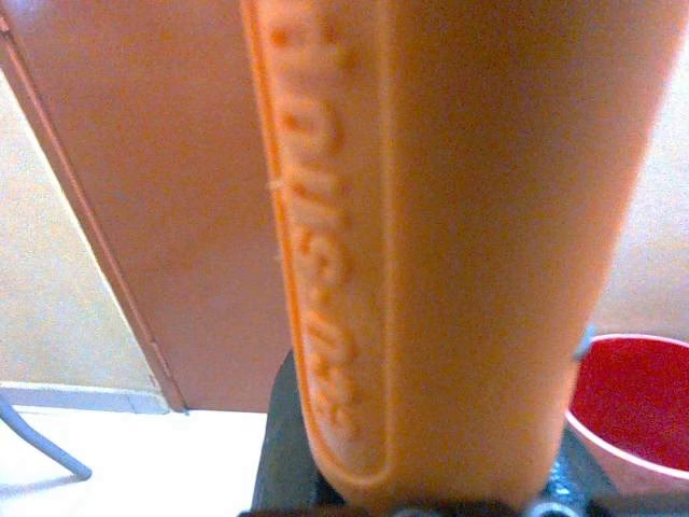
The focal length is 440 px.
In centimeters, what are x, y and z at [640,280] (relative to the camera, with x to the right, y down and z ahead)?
(45.4, 3.4, 68.0)

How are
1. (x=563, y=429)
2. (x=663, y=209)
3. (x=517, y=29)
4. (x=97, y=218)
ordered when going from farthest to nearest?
(x=97, y=218), (x=663, y=209), (x=563, y=429), (x=517, y=29)

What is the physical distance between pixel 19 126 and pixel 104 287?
0.323m

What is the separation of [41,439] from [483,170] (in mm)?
1095

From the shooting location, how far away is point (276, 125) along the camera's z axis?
2.02 inches

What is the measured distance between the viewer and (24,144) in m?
0.741

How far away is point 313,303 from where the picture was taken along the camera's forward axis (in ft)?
0.190

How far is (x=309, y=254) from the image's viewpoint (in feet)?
0.181

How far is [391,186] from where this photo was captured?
47 millimetres

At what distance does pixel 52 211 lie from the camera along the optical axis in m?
0.803

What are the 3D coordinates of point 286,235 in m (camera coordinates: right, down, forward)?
(-0.008, -0.003, 0.057)

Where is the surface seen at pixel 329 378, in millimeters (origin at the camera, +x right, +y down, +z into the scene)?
(-3, 17, 61)

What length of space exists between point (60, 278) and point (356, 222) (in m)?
1.016

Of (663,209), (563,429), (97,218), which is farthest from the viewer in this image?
(97,218)

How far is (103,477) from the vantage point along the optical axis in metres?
0.922

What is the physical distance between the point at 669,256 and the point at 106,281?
989 mm

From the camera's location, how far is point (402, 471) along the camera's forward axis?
2.38 inches

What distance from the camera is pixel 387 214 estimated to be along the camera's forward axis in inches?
1.90

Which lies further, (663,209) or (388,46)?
(663,209)

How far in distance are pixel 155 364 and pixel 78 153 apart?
1.556ft

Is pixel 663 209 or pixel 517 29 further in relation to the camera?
pixel 663 209

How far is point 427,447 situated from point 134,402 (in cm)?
115.3

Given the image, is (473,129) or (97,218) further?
(97,218)
